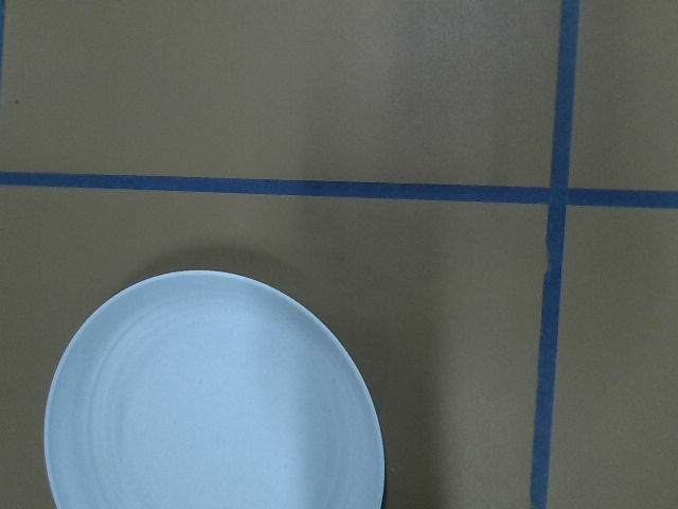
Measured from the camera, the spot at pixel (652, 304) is 28.5 cm away.
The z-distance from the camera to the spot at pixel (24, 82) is 36.3 cm.
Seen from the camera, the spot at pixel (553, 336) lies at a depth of 29.5 cm.
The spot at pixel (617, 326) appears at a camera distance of 28.9 cm.
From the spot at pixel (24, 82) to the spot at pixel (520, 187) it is 36.1 cm.
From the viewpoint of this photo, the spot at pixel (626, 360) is 28.8 cm away.
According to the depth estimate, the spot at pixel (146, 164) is 34.5 cm from the camera.
